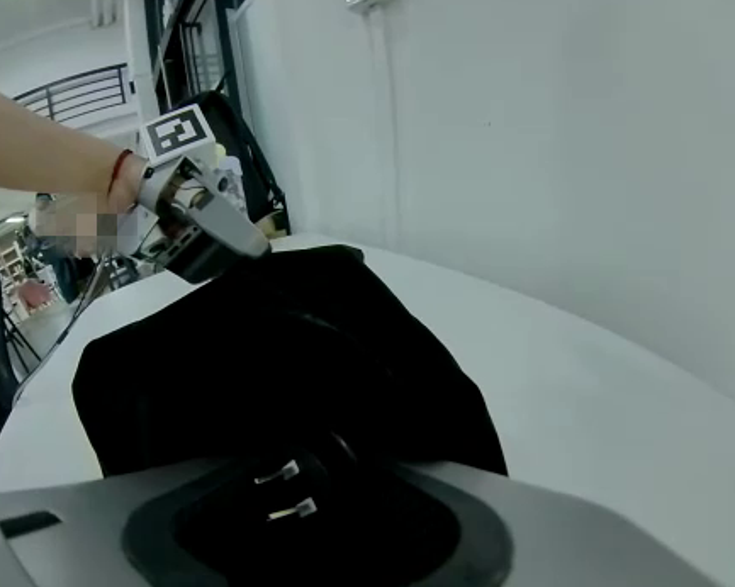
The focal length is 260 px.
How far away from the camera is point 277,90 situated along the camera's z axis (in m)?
0.582

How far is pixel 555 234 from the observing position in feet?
1.080

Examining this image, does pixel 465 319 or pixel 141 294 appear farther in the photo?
pixel 141 294

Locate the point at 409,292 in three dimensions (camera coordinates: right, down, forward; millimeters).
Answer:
(54, -2, 328)

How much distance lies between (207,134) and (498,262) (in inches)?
16.58

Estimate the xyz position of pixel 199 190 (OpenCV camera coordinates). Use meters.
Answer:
(-0.148, -0.098, 0.197)

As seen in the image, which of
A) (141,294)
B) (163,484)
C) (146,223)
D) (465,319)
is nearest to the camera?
(163,484)

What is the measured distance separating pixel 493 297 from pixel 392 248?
0.901 feet

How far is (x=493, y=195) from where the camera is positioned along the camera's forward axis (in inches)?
14.75

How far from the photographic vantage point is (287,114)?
60.1 cm

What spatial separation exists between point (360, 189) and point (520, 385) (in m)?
0.492

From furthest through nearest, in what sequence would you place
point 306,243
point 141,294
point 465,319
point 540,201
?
point 306,243 → point 141,294 → point 540,201 → point 465,319

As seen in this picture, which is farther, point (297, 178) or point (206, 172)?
point (297, 178)

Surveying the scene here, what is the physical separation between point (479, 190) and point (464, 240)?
0.084 meters

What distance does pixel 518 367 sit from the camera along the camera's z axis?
198 millimetres

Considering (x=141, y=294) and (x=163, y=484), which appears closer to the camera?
(x=163, y=484)

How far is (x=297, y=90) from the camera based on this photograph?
0.549 meters

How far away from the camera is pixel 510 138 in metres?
0.326

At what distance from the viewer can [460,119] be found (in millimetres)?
360

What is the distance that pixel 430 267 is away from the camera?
0.412m

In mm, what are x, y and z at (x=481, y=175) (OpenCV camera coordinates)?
(176, -181, 375)

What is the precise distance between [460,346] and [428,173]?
32.9 centimetres

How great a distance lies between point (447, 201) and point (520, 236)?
0.132m
